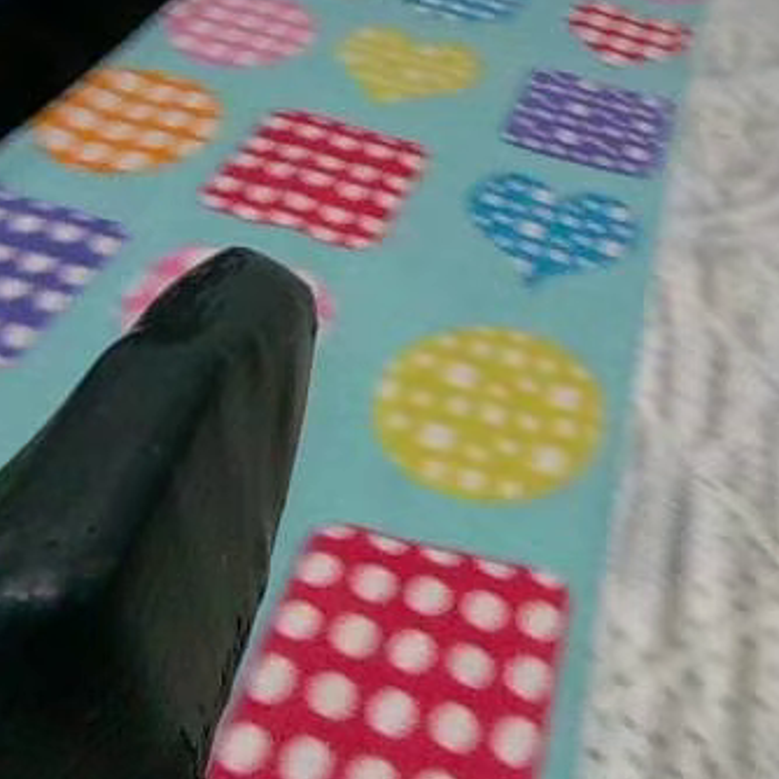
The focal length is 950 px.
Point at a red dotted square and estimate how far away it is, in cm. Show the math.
Position in the image: (316, 176)
Edges: (237, 153), (402, 202)
Apparent size = √((402 - 237)² + (202 - 153)²) = 172 px
True size ≈ 13.1 cm
Distance from the camera = focal length · true size / apparent size = 950 · 13.1 / 172 = 72.4 cm
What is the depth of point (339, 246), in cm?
64.5
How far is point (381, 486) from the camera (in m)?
0.503
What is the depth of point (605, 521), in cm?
50.5
